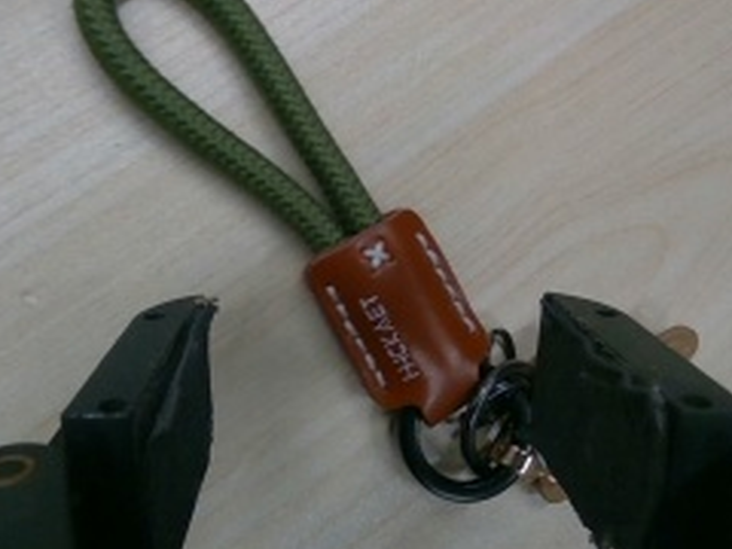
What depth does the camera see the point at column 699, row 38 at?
161 mm
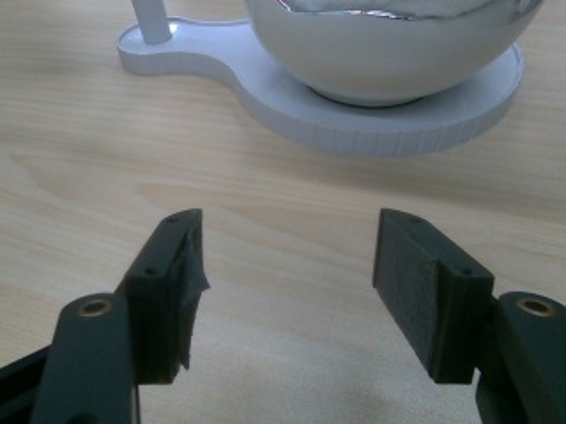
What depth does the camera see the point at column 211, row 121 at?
218 mm
